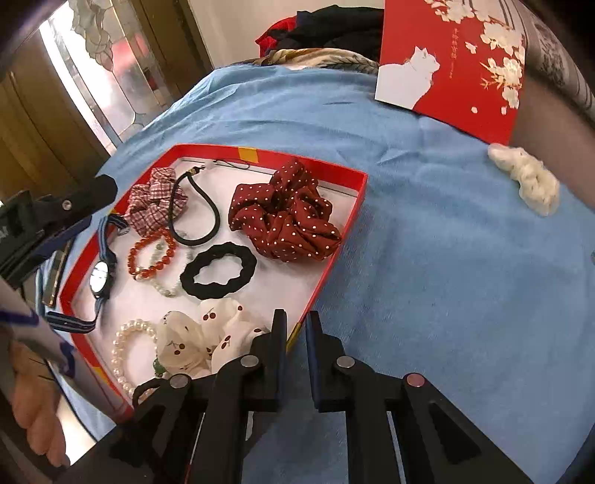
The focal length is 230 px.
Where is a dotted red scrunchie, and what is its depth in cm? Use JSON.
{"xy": [283, 216], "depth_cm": 15.0}
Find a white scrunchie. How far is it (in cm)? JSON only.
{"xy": [193, 348], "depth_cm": 11.8}
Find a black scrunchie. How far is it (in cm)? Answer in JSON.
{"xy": [203, 291], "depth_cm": 15.7}
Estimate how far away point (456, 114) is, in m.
0.23
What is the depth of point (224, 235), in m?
0.19
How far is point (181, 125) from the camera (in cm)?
35.5
